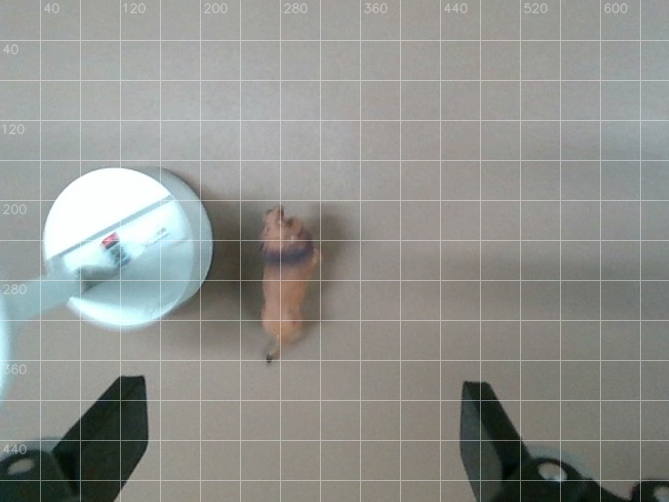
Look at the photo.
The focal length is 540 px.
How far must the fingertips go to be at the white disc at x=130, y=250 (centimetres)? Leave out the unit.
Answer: 25.6
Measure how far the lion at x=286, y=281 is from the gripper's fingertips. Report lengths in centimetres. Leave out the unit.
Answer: 18.3
